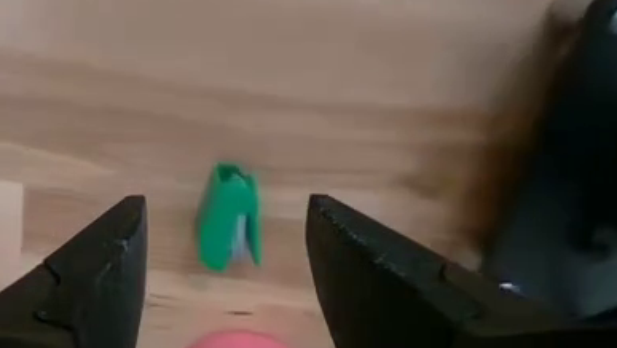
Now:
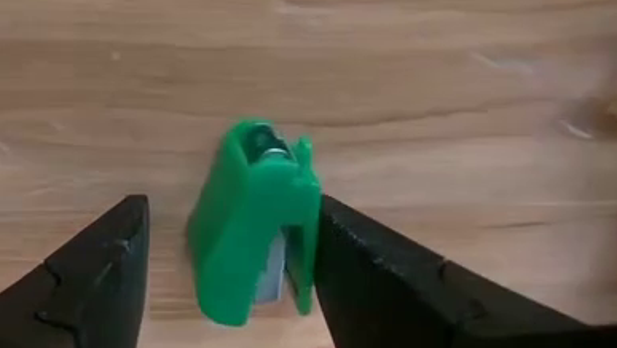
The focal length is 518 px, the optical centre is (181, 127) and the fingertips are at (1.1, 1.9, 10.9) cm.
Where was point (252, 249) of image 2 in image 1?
[225, 224]
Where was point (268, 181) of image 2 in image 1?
[233, 192]
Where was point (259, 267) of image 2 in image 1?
[228, 234]
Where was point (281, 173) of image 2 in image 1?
[240, 188]
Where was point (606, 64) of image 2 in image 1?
[416, 157]
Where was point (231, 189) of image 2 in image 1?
[217, 192]
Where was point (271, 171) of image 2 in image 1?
[235, 187]
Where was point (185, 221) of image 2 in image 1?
[195, 212]
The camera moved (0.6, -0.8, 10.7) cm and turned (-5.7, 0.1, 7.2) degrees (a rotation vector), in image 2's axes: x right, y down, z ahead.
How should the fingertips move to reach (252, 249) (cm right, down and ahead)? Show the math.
Same point in image 1: (225, 224)
Lens distortion: small
Without the rotation = (225, 224) rotated by (5.7, -0.1, -7.2) degrees = (232, 165)
Parallax in y = 165 - 249 = -84 px
Pixels from centre = 165 - 127 = 38 px
Depth = (focal length * move down - pixels from centre * move ahead) / parallax = (518 * (-0.8) - 38 * 10.7) / (-84) = (-414.4 - 406.6) / (-84) = -821 / (-84) = 9.8 cm
Right of the camera = (x - centre x) * depth / focal length = (252 - 181) * 9.8 / 518 = 1.3 cm
Down from the camera = (y - centre y) * depth / focal length = (249 - 127) * 9.8 / 518 = 2.3 cm
Offset = (right, down, depth) - fingertips = (1.3, 2.3, 9.8) - (1.1, 1.9, 10.9) = (0.2, 0.4, -1.1) cm
Would the fingertips close on that exact spot? yes
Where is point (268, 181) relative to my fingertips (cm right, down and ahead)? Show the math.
Same point in image 1: (233, 192)
Lens distortion: small
Without the rotation = (233, 192) rotated by (5.7, -0.1, -7.2) degrees = (236, 133)
Parallax in y = 133 - 181 = -48 px
Pixels from centre = 133 - 127 = 6 px
Depth = (focal length * move down - pixels from centre * move ahead) / parallax = (518 * (-0.8) - 6 * 10.7) / (-48) = (-414.4 - 64.2) / (-48) = -478.6 / (-48) = 10.0 cm
Right of the camera = (x - centre x) * depth / focal length = (268 - 181) * 10.0 / 518 = 1.7 cm
Down from the camera = (y - centre y) * depth / focal length = (181 - 127) * 10.0 / 518 = 1.0 cm
Offset = (right, down, depth) - fingertips = (1.7, 1.0, 10.0) - (1.1, 1.9, 10.9) = (0.6, -0.9, -0.9) cm
Would the fingertips close on that exact spot? maybe
